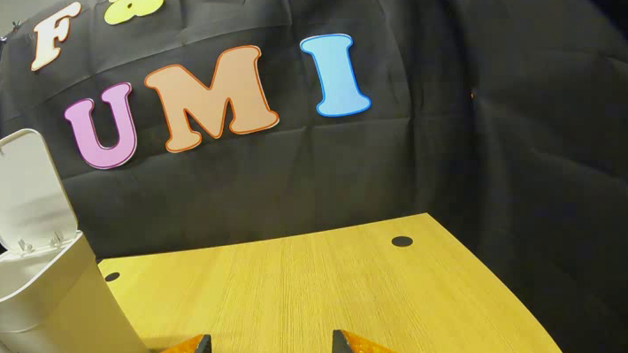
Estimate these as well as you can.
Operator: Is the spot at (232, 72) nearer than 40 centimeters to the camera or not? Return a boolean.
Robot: False
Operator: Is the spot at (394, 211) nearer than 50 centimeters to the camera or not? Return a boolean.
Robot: False
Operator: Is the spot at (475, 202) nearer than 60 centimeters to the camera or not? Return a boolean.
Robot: False
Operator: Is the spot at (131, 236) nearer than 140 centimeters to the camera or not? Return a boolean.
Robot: True
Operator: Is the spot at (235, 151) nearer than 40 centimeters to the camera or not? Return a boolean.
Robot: False
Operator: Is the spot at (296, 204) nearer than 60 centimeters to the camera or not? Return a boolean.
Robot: False
